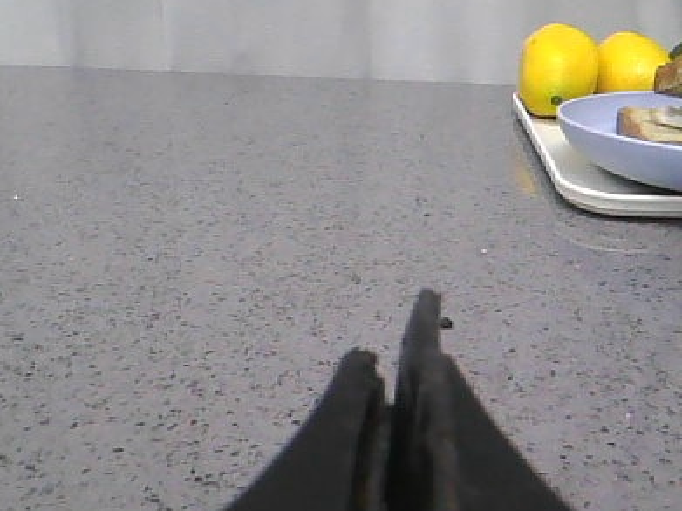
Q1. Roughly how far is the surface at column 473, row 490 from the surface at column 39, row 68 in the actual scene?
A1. About 78.5 cm

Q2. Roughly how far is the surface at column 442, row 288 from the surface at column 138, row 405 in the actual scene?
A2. About 14.1 cm

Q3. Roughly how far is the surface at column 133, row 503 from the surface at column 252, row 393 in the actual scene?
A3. About 6.2 cm

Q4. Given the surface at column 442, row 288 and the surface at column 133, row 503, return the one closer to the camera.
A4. The surface at column 133, row 503

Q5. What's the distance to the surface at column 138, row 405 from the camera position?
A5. About 29.3 cm

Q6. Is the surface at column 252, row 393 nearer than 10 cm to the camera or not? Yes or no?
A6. No

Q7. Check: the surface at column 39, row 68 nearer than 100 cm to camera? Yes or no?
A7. Yes

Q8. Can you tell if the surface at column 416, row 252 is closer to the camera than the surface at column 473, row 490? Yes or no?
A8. No

